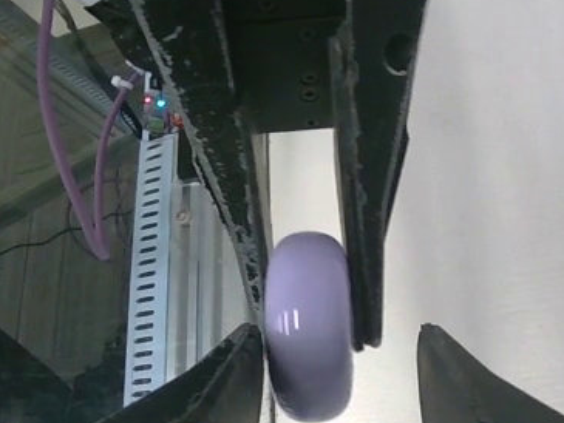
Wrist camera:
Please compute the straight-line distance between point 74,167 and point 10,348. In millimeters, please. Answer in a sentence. A straight line from point 74,167 to point 10,348 would be 175mm long.
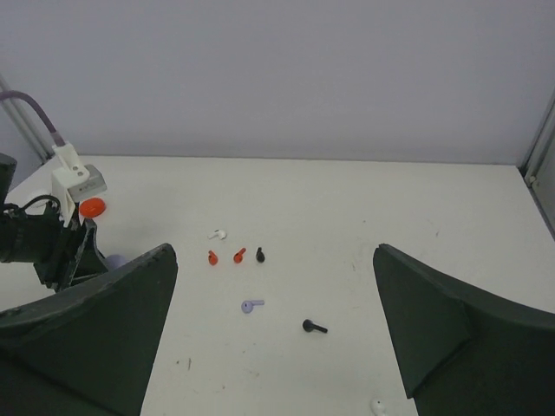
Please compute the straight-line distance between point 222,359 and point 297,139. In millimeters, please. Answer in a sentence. A straight line from point 222,359 to point 297,139 would be 477mm long.
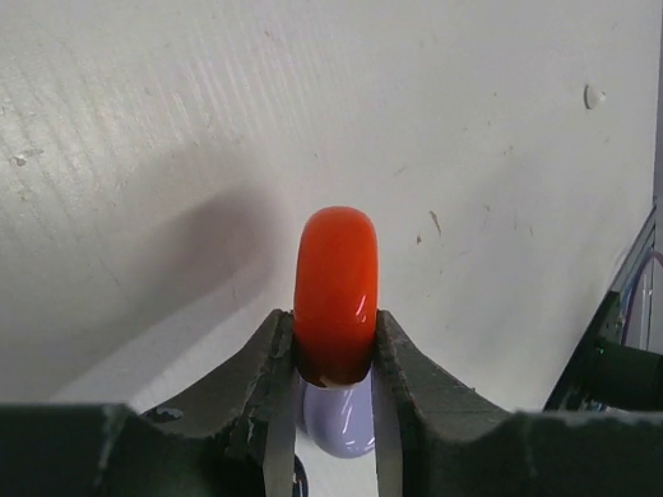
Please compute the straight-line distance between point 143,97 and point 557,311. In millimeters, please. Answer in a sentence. A straight line from point 143,97 to point 557,311 would be 380mm long.
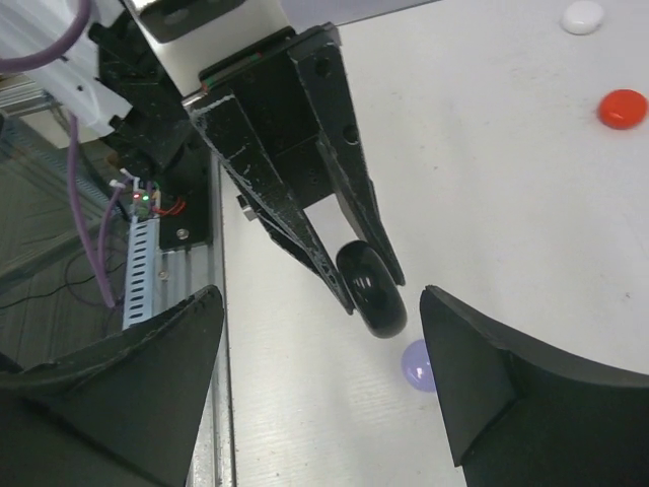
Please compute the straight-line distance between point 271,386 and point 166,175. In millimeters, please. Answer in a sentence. A straight line from point 271,386 to point 166,175 would be 271mm long.
